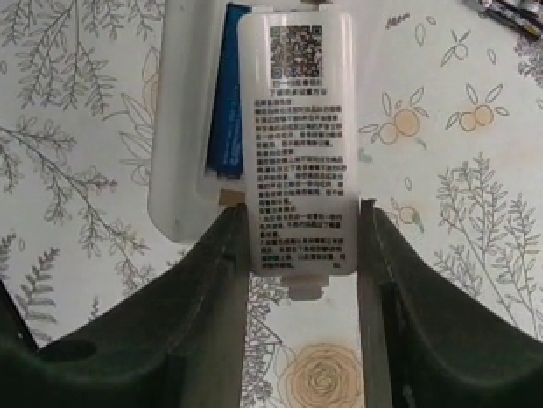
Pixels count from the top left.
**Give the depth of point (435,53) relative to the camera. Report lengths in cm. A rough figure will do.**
About 31 cm.

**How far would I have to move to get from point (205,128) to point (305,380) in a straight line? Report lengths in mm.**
About 204 mm.

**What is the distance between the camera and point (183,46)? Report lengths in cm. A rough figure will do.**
About 15 cm.

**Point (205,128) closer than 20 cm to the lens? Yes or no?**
Yes.

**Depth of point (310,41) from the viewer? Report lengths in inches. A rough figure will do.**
About 5 in.

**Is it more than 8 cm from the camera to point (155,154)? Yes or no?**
Yes.

